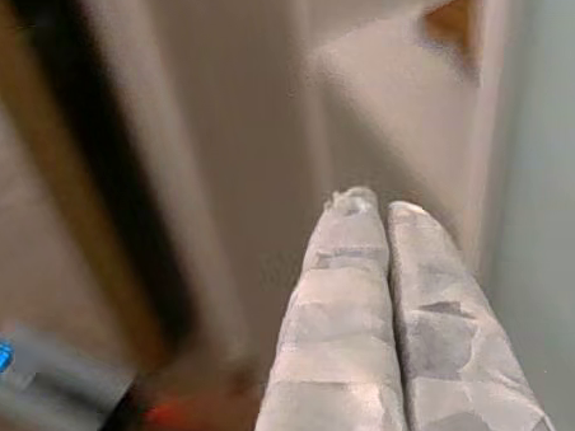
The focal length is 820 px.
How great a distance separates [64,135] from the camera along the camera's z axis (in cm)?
83.8

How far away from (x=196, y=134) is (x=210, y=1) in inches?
4.56

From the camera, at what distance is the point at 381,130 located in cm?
59.9

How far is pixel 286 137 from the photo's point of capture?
71.4 centimetres

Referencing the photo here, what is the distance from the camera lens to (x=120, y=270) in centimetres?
100.1

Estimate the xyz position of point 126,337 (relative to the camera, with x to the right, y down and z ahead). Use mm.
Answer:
(-215, 164, 1086)

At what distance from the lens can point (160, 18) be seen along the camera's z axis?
0.59m

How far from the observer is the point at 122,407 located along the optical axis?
1.11 metres

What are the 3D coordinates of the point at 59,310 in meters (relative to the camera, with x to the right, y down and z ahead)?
(-0.352, 0.148, 1.255)

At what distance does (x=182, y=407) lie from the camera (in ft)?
3.62

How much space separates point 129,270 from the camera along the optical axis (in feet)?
3.31

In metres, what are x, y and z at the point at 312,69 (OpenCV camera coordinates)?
(0.019, -0.114, 0.651)

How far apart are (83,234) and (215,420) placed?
33.9 cm

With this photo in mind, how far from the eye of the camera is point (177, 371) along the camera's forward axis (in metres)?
1.14
